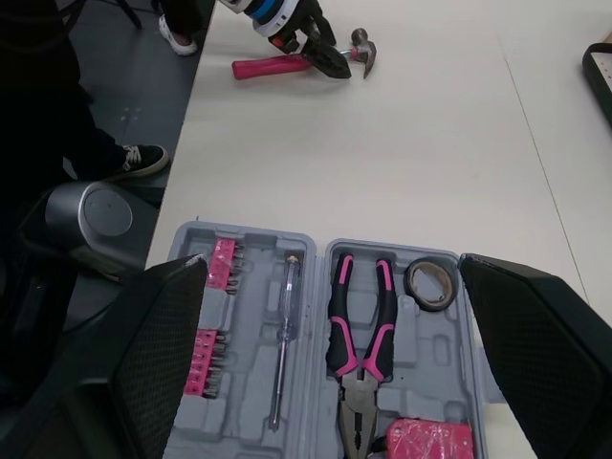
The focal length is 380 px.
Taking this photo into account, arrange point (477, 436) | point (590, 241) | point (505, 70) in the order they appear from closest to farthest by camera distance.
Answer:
1. point (477, 436)
2. point (590, 241)
3. point (505, 70)

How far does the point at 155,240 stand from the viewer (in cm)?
33.1

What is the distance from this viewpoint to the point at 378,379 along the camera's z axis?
267 millimetres

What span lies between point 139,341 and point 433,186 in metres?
0.361

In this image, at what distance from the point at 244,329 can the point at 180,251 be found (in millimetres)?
82

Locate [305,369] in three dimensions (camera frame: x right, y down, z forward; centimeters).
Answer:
(-0.1, 9.8, 26.6)

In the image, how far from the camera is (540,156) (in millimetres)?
411

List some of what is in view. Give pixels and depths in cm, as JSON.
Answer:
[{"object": "slim screwdriver", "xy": [284, 335], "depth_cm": 28.2}]

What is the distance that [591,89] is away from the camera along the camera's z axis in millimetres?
466

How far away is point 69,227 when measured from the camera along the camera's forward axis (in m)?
0.386

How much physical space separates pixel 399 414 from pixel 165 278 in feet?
0.796

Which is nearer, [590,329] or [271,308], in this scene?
[590,329]

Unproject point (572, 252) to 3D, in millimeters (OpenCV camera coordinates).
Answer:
(255, 20, 354)

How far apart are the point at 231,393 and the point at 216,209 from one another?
16.3 centimetres

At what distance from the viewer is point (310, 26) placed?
38.6 cm

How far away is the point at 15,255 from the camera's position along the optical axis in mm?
326

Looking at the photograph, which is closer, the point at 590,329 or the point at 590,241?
the point at 590,329

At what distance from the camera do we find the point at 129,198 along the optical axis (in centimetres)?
44.2
